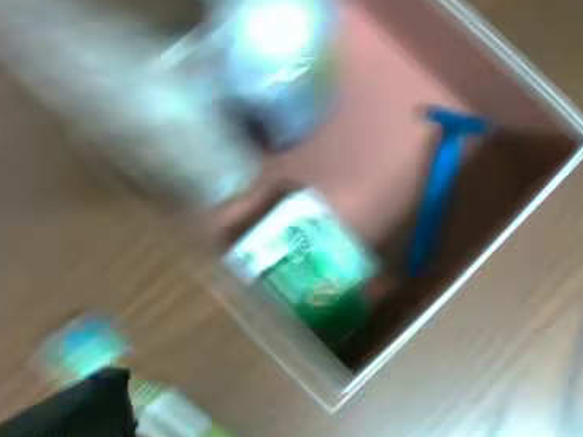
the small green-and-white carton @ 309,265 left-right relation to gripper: left
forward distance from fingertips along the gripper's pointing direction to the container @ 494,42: 22.5 centimetres
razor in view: yes
